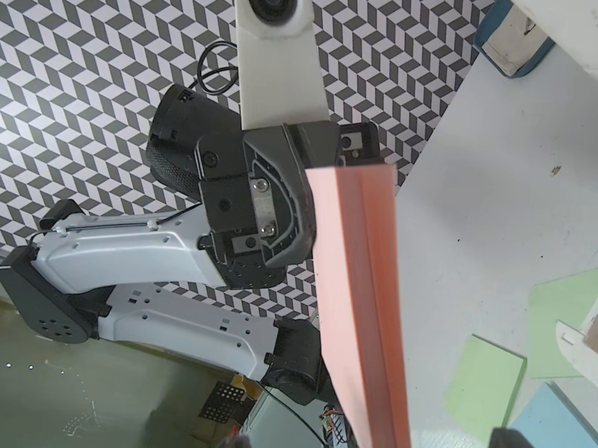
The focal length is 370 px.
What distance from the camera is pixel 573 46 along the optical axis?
149mm

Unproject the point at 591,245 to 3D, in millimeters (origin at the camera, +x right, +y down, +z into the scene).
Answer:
(231, 16, 271)

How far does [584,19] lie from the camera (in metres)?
0.13

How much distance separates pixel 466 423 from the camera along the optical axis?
31.5 centimetres

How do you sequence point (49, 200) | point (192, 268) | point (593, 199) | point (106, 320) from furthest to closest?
point (49, 200) > point (106, 320) > point (192, 268) > point (593, 199)

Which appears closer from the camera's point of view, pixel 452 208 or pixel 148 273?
pixel 148 273

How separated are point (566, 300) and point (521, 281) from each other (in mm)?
50

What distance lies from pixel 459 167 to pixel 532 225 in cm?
17.9

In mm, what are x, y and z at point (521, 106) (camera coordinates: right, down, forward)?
(265, -130, 417)

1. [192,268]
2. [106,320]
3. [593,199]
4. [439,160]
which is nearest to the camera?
[593,199]

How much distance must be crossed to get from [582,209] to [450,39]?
42.9 centimetres

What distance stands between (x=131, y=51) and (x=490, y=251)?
1.824 feet

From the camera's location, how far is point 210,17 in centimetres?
56.7

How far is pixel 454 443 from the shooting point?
0.32 metres

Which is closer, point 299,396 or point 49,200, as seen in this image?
point 299,396

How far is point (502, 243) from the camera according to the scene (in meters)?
0.36

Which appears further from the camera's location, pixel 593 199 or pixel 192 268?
pixel 192 268

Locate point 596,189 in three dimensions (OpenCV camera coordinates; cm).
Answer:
(24.6, -2.7, 28.4)

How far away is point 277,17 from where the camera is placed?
0.19m

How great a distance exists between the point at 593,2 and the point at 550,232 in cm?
23.9

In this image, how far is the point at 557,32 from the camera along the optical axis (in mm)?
146

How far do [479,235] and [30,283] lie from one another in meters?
0.46

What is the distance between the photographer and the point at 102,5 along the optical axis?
55.1cm
